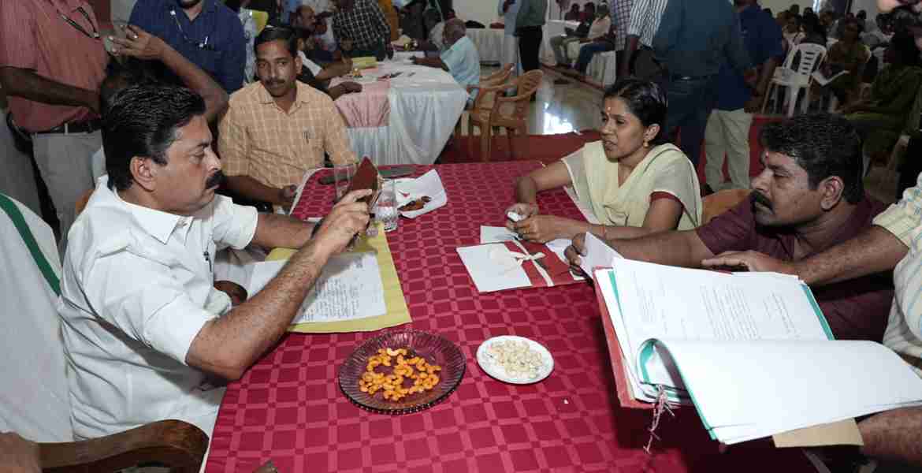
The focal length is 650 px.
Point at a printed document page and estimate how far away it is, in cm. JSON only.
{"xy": [334, 288], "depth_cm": 126.9}
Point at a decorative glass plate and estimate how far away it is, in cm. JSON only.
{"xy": [421, 348], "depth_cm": 109.5}
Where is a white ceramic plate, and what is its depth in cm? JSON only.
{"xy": [502, 370], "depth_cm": 103.4}
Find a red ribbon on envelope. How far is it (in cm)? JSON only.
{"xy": [545, 262], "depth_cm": 136.7}
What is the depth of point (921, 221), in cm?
116.4
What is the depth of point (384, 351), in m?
1.072
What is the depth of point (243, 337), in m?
1.017
